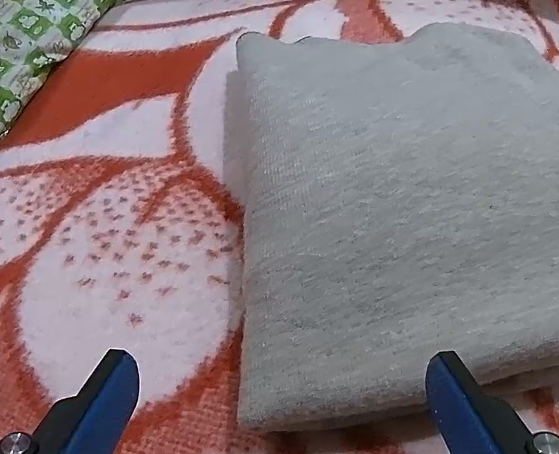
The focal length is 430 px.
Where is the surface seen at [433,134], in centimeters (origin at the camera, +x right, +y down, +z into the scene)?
(7.8, -4.7, 20.5)

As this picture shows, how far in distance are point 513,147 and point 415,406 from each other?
0.141 metres

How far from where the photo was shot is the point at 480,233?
17.2 cm

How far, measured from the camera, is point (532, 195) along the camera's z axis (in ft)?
0.597

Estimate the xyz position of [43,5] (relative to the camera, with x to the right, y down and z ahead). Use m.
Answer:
(-0.281, -0.267, 0.408)

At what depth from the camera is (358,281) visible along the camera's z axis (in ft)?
0.547

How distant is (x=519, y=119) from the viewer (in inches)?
8.55

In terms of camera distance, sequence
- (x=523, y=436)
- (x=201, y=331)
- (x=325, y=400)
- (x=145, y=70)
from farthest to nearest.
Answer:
(x=145, y=70) → (x=201, y=331) → (x=325, y=400) → (x=523, y=436)

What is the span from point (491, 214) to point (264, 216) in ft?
0.337

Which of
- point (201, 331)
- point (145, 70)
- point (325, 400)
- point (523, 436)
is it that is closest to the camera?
point (523, 436)

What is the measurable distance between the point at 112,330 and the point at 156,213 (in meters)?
0.086

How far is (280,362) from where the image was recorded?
0.153 m

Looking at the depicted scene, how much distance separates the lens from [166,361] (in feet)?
0.619

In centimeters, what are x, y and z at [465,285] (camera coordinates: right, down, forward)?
(7.5, 2.3, 16.2)

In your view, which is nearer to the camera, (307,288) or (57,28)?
(307,288)

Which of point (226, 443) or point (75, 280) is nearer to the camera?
point (226, 443)

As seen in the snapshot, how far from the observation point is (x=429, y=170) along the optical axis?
7.47 inches

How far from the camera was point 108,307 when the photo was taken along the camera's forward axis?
8.38 inches

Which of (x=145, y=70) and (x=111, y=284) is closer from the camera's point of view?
(x=111, y=284)

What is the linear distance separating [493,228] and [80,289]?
0.215 m

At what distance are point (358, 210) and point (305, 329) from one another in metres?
0.056

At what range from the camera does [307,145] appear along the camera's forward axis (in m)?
0.209

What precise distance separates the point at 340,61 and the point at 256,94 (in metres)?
0.072
